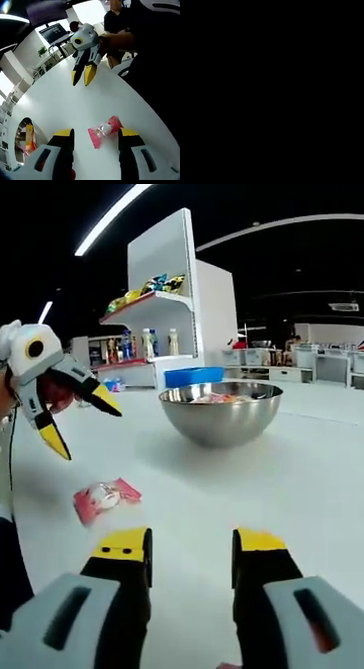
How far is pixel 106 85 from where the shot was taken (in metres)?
0.24

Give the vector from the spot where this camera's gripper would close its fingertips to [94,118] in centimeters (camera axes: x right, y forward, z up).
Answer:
(0.2, 6.8, -2.0)

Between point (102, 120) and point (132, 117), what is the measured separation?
0.07m

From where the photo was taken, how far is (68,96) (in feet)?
0.95

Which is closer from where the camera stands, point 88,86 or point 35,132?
point 35,132

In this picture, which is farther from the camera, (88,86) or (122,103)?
(88,86)

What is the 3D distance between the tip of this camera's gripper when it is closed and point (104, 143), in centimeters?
6.9

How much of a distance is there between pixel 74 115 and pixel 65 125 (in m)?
0.04

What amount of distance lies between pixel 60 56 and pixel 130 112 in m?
4.46

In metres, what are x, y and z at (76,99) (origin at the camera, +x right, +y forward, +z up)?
(-0.044, 0.259, -0.033)

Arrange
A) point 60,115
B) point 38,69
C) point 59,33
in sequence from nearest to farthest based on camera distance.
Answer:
point 60,115 → point 59,33 → point 38,69

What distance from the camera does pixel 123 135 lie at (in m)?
0.08

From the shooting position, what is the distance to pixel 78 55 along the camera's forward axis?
26.9cm

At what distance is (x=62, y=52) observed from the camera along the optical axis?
89.8cm

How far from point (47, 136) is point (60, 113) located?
0.336 ft

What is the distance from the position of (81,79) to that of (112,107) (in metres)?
0.18

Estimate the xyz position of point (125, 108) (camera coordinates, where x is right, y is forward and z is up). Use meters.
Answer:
(0.084, 0.171, -0.045)

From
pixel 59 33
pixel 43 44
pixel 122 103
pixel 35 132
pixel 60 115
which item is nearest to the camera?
pixel 35 132

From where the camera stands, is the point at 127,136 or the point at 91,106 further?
the point at 91,106

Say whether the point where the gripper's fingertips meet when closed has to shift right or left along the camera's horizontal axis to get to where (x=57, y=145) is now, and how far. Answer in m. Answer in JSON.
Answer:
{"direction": "left", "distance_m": 0.041}

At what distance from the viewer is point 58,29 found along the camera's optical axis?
70.0 cm

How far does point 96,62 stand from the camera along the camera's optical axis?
0.21m

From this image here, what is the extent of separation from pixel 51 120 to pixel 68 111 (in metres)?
0.08

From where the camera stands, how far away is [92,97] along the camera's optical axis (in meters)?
0.24

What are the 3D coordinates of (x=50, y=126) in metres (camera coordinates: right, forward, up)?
(-0.140, 0.233, -0.126)

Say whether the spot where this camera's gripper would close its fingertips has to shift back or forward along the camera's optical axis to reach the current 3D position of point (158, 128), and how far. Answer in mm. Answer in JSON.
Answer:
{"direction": "back", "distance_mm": 20}

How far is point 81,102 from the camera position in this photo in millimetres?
242
